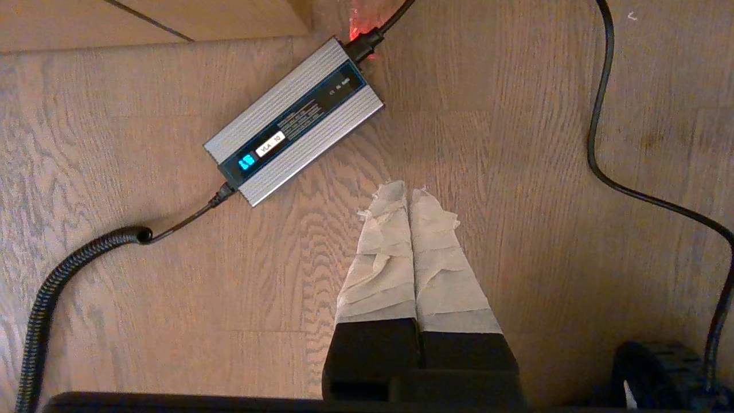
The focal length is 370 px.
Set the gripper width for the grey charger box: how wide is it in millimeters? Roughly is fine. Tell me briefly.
The span of the grey charger box from edge to edge is 97 mm.
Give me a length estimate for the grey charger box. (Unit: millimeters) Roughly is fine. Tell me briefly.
Measured end to end, the grey charger box is approximately 209 mm.
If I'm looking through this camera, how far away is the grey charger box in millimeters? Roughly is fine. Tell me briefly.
The camera is separated from the grey charger box by 447 mm.
